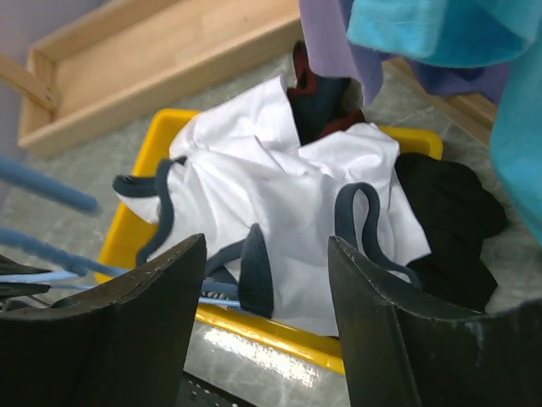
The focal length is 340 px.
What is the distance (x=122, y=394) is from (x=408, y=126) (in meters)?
0.413

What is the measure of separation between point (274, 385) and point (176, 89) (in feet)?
1.446

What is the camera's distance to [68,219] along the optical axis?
1.837 ft

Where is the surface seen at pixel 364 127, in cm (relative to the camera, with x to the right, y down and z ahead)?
(8.9, -7.3, 32.1)

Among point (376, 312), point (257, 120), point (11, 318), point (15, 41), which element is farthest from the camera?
point (15, 41)

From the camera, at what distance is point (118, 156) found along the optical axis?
564mm

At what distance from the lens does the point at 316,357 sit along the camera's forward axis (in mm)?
308

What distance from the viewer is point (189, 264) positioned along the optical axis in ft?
0.403

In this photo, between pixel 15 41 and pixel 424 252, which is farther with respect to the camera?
pixel 15 41

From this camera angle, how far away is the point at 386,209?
0.316 meters

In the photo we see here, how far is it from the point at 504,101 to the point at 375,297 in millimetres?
214

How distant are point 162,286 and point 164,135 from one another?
42.1cm

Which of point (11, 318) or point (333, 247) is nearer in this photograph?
point (11, 318)

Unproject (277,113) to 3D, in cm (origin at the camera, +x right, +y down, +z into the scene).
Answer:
(0.7, -9.5, 35.6)

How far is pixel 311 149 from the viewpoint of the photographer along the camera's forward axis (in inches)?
13.06

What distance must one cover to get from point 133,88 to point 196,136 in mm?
169

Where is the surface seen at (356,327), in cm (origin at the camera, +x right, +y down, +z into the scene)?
(2.4, 3.5, 9.5)

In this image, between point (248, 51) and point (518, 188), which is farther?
point (248, 51)

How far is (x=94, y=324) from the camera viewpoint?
62 millimetres

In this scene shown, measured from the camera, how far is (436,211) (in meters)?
0.296

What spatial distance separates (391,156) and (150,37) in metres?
0.535

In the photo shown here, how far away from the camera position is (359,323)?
3.55 inches

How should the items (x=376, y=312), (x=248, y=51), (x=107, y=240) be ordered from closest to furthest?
1. (x=376, y=312)
2. (x=107, y=240)
3. (x=248, y=51)
